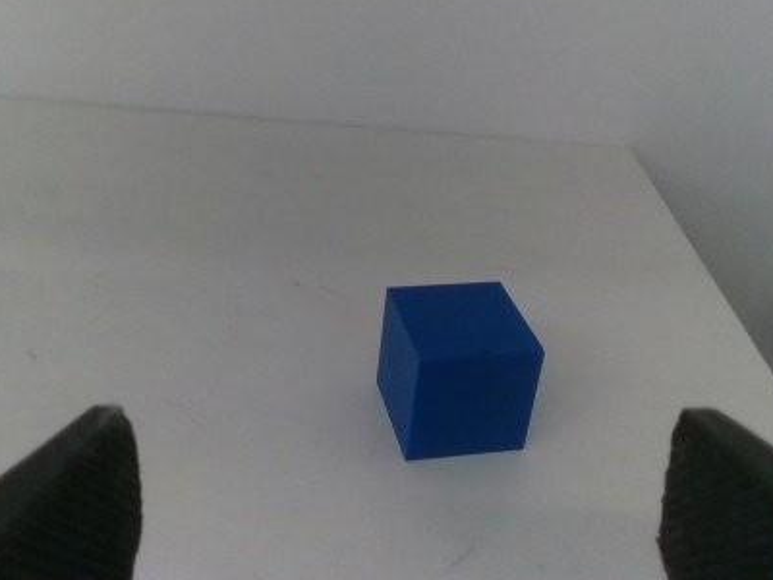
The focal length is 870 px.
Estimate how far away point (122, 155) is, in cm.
55.8
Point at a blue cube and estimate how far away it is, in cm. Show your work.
Location: (458, 370)
Edge pixels: (456, 285), (465, 455)
Span in the image = sqrt((465 - 456)**2 + (455 - 285)**2) = 170 px
Actual span ~ 6.9 cm
Depth = focal length * actual span / span in the image = 870 * 6.9 / 170 = 35.3 cm
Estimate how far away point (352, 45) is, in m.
0.623
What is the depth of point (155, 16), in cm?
61.4
